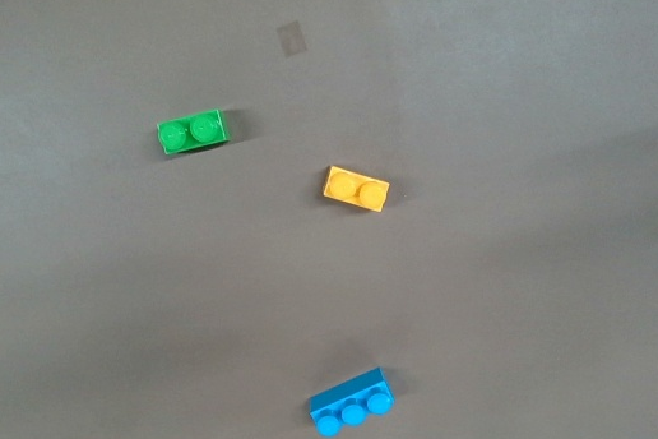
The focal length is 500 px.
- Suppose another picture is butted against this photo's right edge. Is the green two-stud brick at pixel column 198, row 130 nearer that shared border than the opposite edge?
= no
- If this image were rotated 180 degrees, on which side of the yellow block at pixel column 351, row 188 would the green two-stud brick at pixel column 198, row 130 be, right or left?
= right
